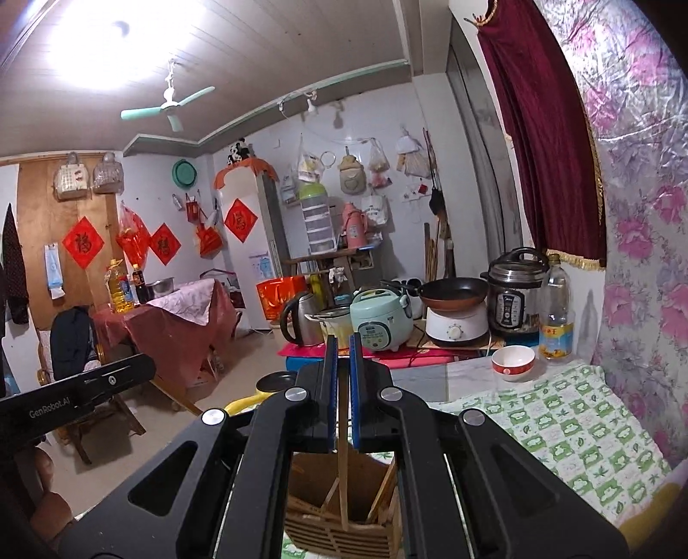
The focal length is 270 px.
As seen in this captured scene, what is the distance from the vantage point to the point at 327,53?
141.8 cm

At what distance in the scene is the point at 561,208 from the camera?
626mm

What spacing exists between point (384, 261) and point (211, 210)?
6.850 ft

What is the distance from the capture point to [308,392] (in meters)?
0.079

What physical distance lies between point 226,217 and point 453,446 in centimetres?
279.5

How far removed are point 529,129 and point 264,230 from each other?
223.5 cm

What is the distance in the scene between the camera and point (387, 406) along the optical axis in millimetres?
73

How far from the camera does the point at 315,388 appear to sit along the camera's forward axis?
3.39 inches

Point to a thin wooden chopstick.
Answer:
[343, 465]

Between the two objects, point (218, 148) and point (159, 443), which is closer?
point (159, 443)

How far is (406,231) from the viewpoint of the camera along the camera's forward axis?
93.24 inches

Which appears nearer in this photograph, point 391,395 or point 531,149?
point 391,395

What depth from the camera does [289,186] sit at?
8.322 ft

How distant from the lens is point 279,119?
238.9 cm

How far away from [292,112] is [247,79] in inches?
31.30

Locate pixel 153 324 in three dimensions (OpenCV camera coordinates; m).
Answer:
(-1.132, 0.290, 1.254)

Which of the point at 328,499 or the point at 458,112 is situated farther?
the point at 458,112

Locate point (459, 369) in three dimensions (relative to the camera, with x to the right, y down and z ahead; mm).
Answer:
(331, 273, 679)
